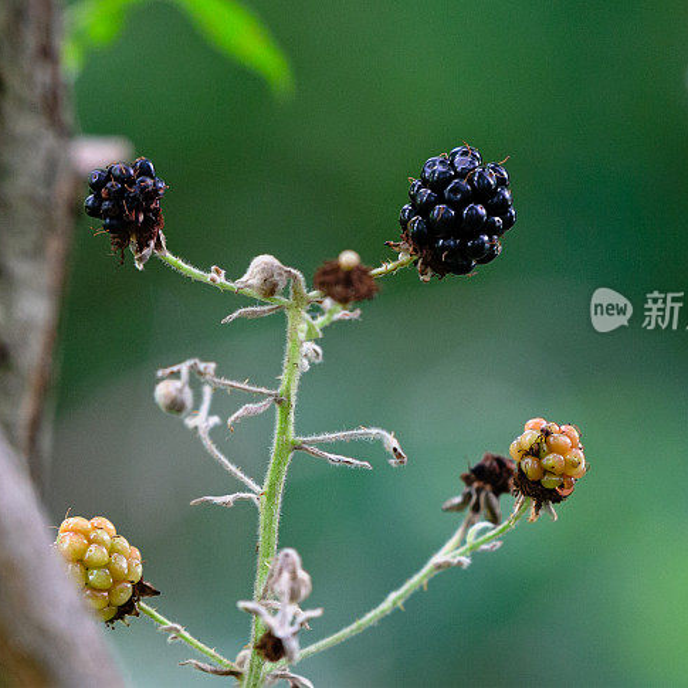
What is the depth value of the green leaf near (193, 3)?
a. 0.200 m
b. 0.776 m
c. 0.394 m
c.
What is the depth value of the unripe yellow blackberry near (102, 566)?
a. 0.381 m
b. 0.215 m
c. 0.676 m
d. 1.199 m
b.
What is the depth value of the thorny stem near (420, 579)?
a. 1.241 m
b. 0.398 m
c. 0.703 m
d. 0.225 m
d.
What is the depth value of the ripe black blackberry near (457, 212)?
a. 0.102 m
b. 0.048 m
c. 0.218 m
c.
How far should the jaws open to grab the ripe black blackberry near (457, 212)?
0.018 m
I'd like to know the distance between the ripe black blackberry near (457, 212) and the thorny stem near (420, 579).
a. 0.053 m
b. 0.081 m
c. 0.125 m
a.
